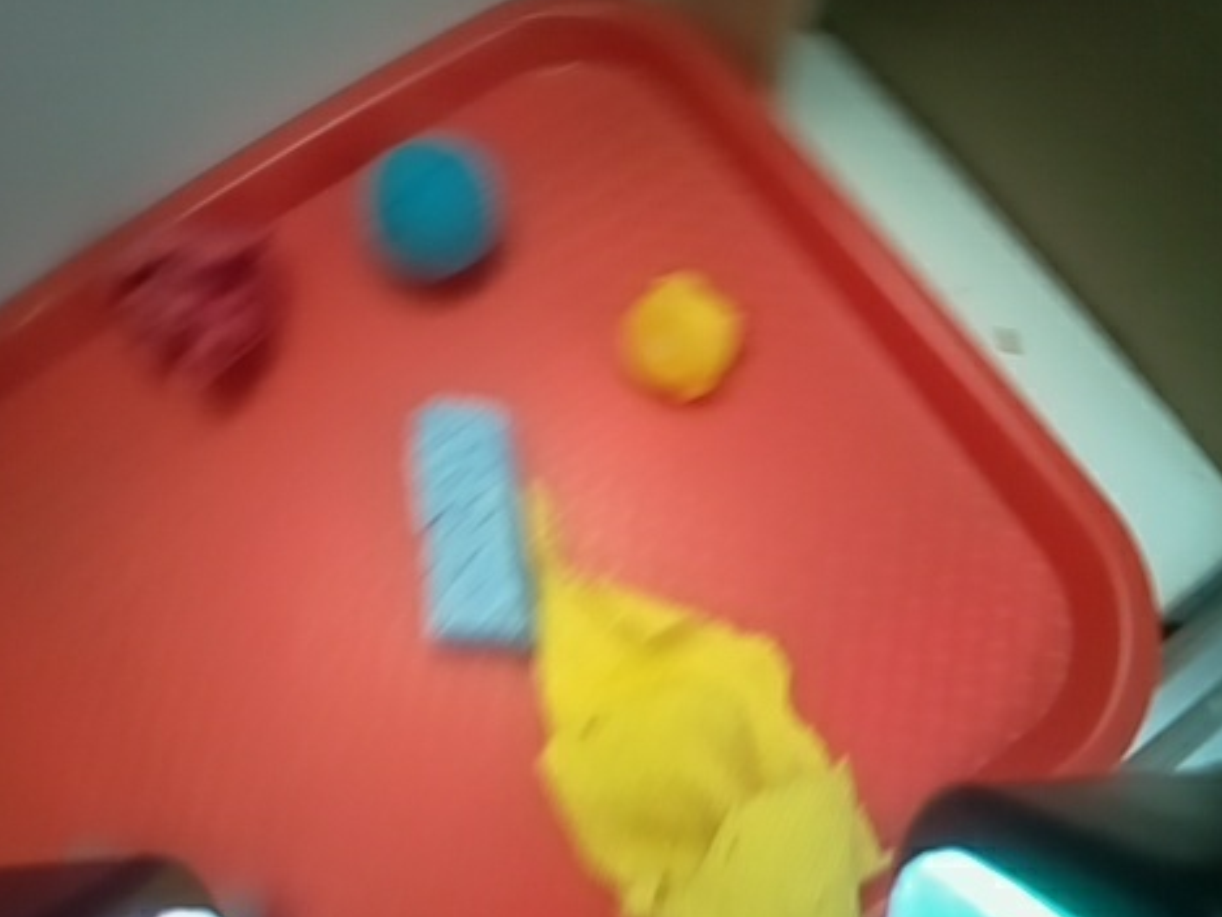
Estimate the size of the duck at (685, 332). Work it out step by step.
Actual size ≈ 3.5 cm
Opposite edges: (642, 386), (719, 291)
Size in the image = √((719 - 642)² + (386 - 291)²) = 122 px
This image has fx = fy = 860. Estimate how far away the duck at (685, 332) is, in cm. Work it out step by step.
Distance = focal length · actual size / size in the image = 860 · 3.5 / 122 = 24.7 cm
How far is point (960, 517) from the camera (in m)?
0.252
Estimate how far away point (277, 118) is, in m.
0.272
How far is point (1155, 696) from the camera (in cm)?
23.8
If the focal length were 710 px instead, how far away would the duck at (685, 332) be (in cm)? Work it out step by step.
Distance = focal length · actual size / size in the image = 710 · 3.5 / 122 = 20.4 cm
